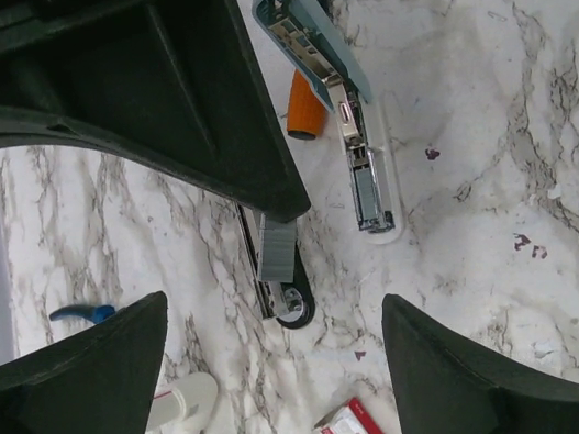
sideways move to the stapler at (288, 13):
0.4 centimeters right
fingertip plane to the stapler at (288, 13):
15.2 centimeters
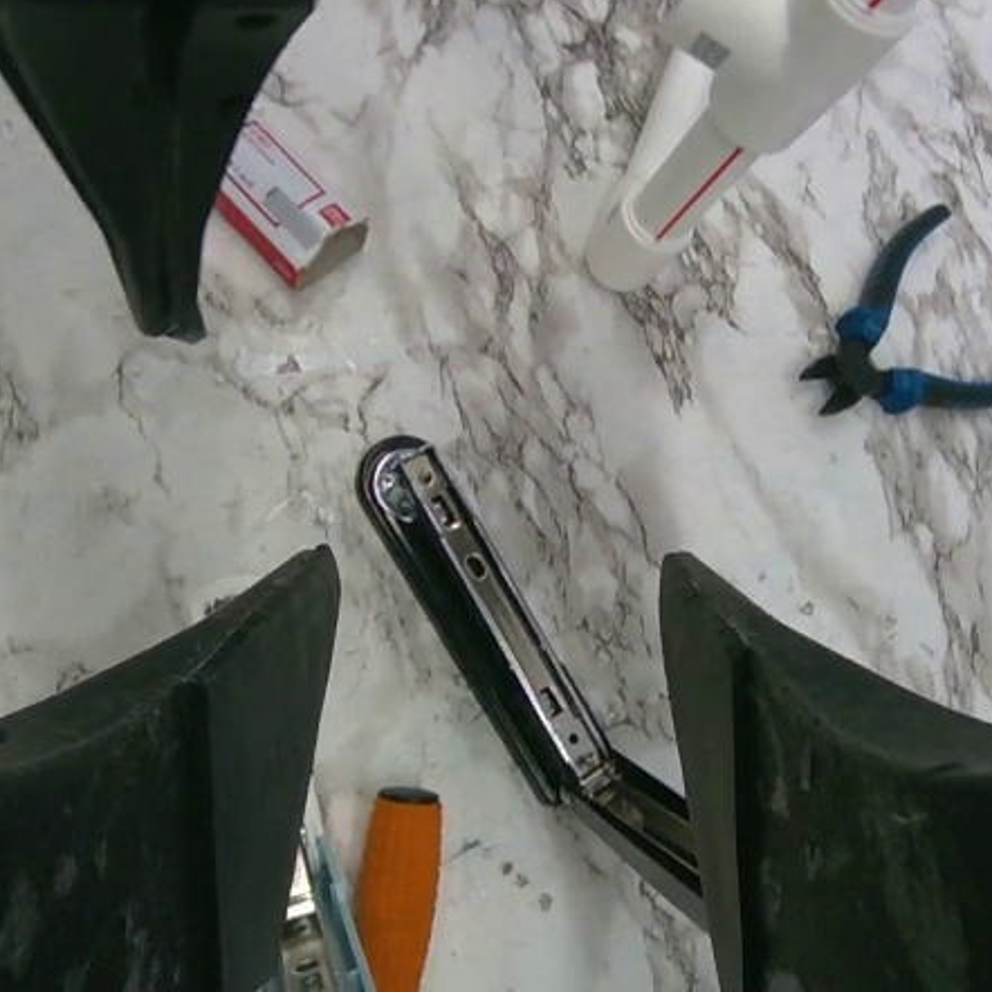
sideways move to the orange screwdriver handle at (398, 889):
3.6 centimeters left
